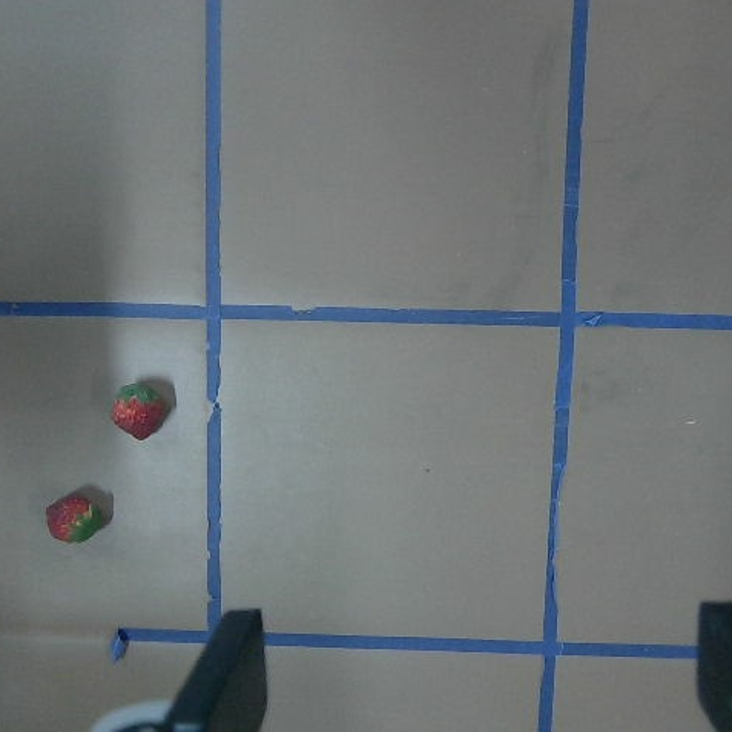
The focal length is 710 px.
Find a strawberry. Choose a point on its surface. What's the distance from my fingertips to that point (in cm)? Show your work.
Where the fingertips would meet: at (477, 622), depth ≈ 16.0 cm
Strawberry: at (138, 413), depth ≈ 47.0 cm
Forward = object depth − fingertip depth = 47.0 − 16.0 = 31.0 cm
Right of the fingertips ≈ -19.9 cm
Down from the fingertips ≈ -2.7 cm
Straight-line distance = √(forward² + right² + down²) = √(31.0² + (-19.9)² + (-2.7)²) = 36.9 cm
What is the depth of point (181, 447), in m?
0.500
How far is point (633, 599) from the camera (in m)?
0.507
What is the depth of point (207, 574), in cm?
51.1
